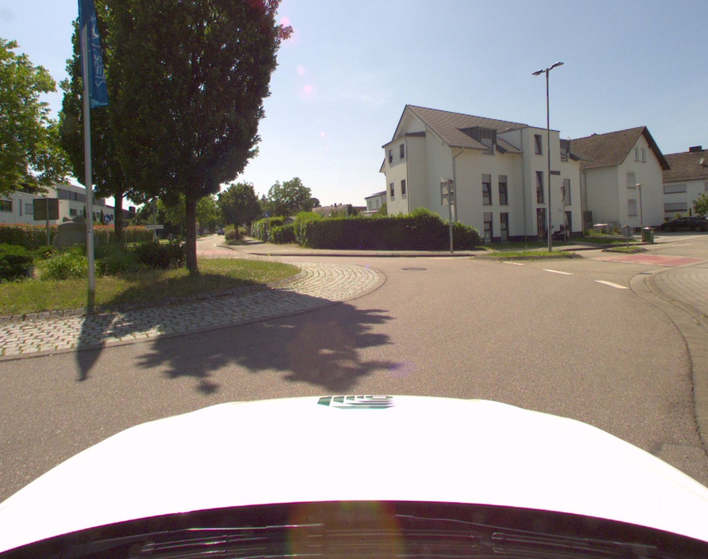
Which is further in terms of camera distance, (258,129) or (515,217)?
(515,217)

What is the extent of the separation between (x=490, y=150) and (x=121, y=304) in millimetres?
30882

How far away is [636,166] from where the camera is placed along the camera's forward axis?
4629cm

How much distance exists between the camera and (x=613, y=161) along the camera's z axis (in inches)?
1761

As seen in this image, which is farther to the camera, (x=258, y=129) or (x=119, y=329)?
(x=258, y=129)

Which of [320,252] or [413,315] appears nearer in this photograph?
[413,315]

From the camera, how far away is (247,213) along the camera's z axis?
44.0 metres

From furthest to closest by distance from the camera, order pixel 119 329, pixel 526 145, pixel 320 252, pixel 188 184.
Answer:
pixel 526 145
pixel 320 252
pixel 188 184
pixel 119 329

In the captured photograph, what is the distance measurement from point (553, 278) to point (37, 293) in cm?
1155

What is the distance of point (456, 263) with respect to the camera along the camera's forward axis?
53.1 feet

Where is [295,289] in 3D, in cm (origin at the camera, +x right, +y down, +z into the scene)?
(-125, 18, 999)

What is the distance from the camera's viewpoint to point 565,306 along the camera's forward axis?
8074mm

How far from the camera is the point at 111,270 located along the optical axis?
35.4 ft

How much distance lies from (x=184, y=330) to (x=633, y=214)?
50.7 metres

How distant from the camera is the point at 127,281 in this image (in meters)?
9.91

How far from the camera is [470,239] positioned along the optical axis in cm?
2770

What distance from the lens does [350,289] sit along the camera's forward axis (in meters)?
10.2

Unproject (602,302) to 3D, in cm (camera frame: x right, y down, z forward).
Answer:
(441, 37, 837)

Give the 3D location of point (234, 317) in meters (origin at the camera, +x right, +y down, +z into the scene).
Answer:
(-1.83, 0.55, 7.19)

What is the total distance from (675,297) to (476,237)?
1917 cm

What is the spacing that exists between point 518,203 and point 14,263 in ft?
106

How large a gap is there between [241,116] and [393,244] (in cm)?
1805

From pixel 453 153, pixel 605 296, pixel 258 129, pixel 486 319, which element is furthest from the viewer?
pixel 453 153
